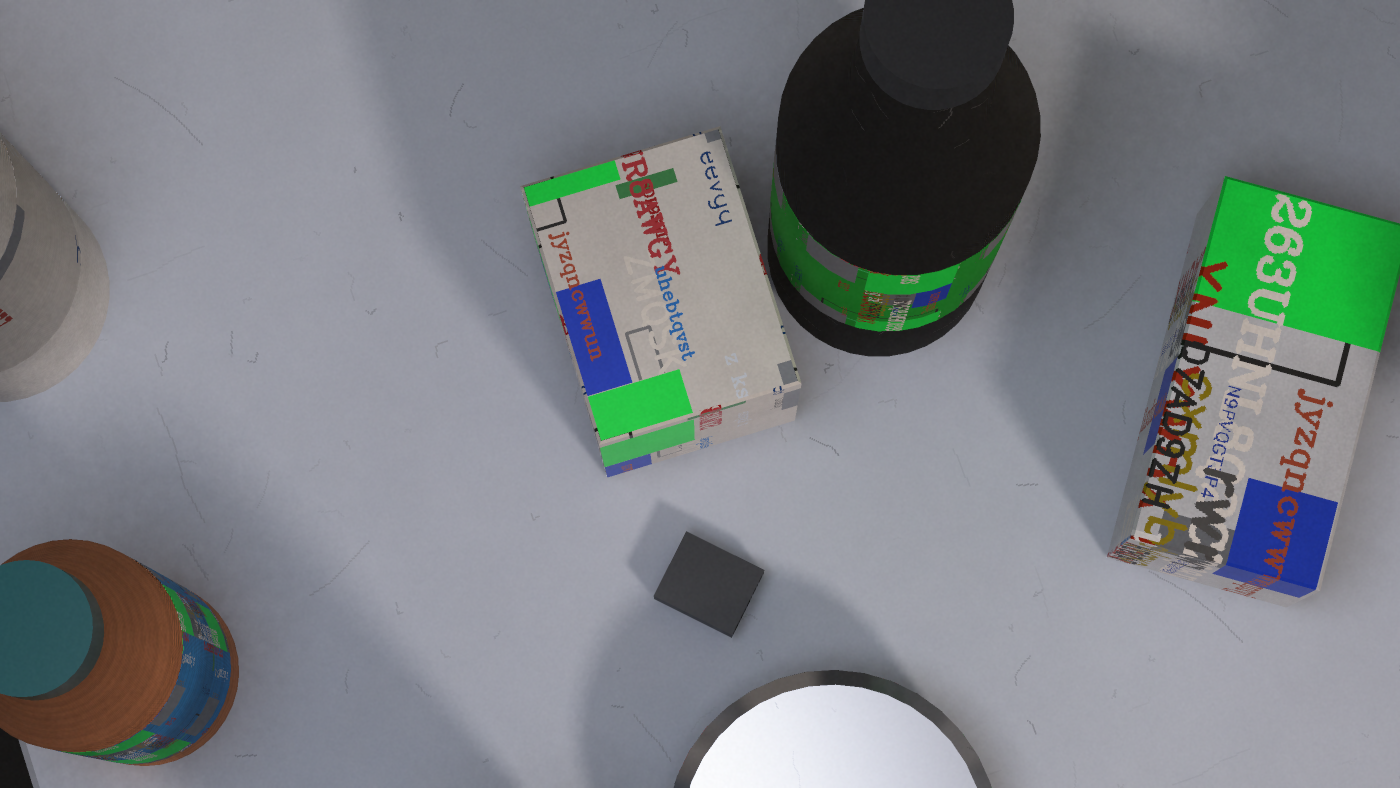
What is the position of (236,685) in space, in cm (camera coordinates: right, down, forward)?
(-12.3, 7.7, 82.9)

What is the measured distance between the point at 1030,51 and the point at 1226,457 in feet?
0.44

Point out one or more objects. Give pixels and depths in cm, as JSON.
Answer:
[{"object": "bottle", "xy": [109, 656], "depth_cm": 70.4}]

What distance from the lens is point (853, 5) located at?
860 mm

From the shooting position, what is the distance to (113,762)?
0.83m

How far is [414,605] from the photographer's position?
0.83 m

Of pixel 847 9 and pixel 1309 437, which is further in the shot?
pixel 847 9

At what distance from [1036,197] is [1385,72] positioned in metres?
0.10

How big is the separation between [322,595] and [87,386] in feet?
0.28

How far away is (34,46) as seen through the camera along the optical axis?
85.9 centimetres

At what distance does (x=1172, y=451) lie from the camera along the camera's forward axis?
2.596 feet

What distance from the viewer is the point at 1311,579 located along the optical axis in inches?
30.95

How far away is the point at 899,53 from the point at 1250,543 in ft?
0.73

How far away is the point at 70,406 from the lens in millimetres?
843

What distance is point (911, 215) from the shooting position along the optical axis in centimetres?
69.3

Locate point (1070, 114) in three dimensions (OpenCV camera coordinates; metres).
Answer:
(0.101, -0.076, 0.855)

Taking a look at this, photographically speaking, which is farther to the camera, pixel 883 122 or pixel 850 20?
pixel 850 20

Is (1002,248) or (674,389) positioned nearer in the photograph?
(674,389)
